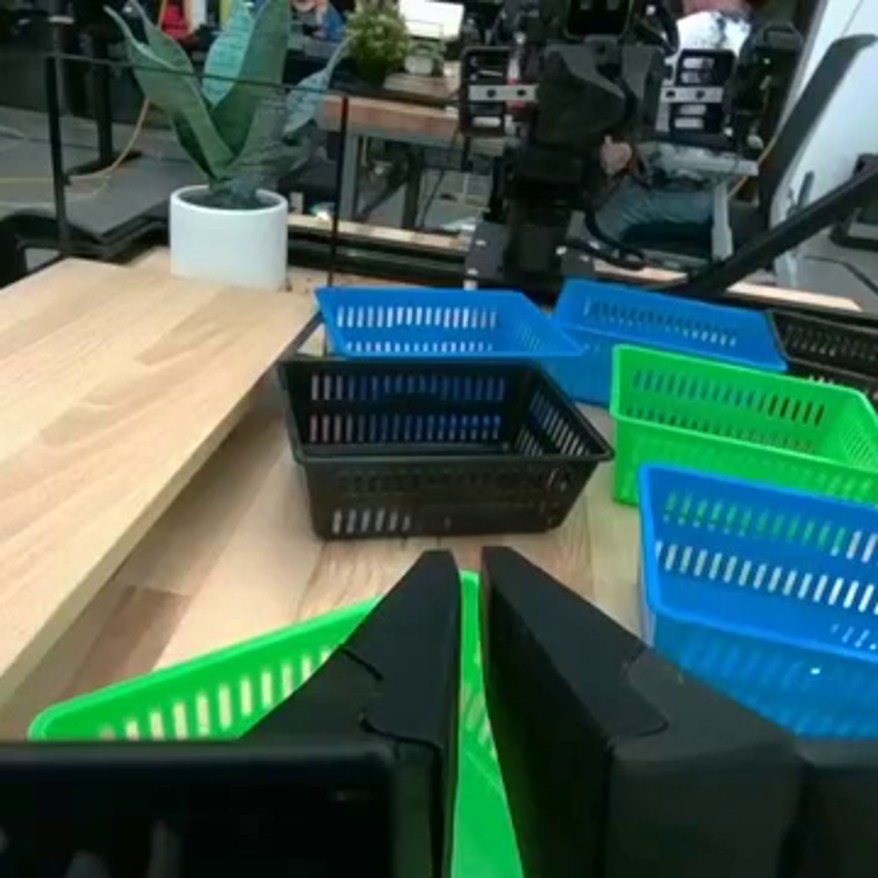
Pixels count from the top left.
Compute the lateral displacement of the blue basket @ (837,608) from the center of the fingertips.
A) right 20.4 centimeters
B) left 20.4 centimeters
A)
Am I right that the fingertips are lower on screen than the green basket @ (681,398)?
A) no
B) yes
B)
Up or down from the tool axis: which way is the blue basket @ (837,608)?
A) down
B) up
A)
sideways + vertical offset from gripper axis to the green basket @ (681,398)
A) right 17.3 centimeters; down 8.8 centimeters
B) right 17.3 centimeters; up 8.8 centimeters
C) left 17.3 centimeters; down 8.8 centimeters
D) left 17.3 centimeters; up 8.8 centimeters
A)
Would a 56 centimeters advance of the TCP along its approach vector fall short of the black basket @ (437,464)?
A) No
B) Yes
A)
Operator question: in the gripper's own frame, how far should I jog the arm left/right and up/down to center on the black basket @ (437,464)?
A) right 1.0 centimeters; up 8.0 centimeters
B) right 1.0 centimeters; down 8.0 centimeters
B)
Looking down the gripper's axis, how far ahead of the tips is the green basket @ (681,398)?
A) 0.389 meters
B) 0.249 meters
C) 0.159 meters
A)
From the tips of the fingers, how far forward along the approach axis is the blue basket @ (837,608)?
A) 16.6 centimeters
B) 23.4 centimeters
B)
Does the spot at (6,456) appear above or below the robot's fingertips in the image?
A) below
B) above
B)
